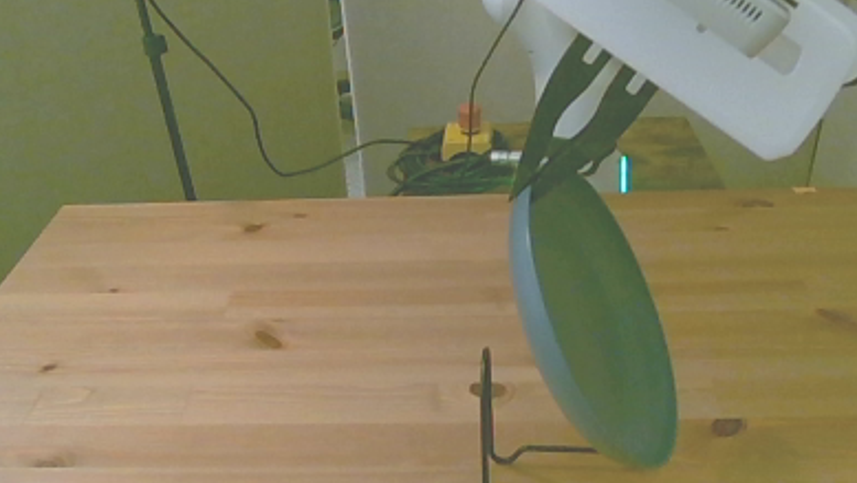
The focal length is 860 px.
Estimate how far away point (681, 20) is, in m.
0.420
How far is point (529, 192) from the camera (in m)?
0.481
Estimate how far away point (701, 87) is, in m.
0.431
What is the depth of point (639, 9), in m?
0.422
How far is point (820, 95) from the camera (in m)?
0.422
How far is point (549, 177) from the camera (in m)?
0.475
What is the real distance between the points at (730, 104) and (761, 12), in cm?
4.6
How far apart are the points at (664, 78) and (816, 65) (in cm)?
7.1
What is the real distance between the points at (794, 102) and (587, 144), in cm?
10.4
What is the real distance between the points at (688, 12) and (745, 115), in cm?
6.0
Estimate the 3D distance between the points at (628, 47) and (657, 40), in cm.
1.4
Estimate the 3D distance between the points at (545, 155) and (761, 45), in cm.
12.1
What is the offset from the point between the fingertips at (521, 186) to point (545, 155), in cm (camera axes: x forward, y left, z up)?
-2.2, -1.1, 1.5
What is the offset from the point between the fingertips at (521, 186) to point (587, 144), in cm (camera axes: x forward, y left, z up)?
-2.9, -3.3, 2.0
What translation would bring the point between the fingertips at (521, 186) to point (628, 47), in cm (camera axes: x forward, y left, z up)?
-6.2, -4.9, 6.4
